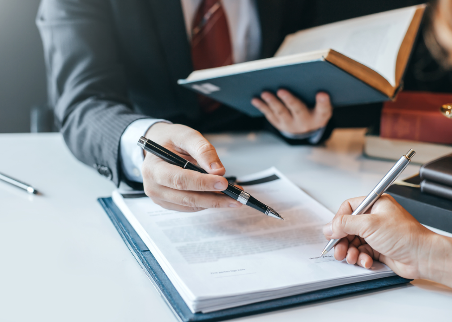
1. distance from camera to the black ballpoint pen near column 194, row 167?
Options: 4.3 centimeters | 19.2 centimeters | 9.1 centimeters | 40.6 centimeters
40.6 centimeters
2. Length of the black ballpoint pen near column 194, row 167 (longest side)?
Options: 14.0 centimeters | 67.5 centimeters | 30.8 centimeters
14.0 centimeters
